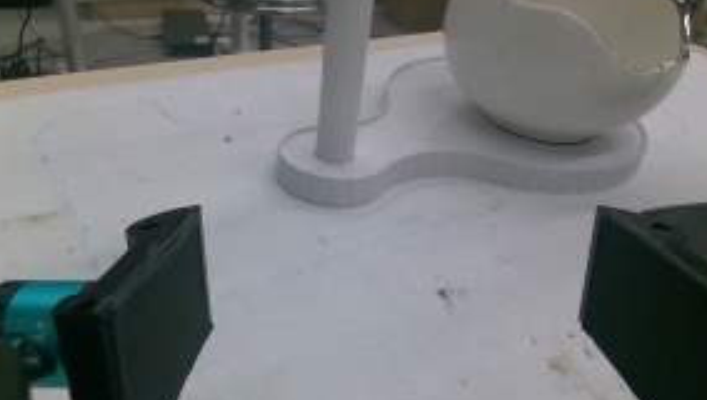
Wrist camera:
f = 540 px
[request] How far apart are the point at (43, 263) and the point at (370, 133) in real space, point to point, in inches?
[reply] roughly 6.9 inches
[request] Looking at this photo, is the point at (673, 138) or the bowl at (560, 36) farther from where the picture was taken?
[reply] the point at (673, 138)
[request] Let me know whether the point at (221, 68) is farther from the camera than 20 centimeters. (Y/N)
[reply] Y
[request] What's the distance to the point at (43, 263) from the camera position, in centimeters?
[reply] roughly 21.0 centimeters
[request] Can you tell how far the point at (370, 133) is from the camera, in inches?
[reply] roughly 12.1 inches
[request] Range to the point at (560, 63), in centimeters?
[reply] roughly 27.2 centimeters
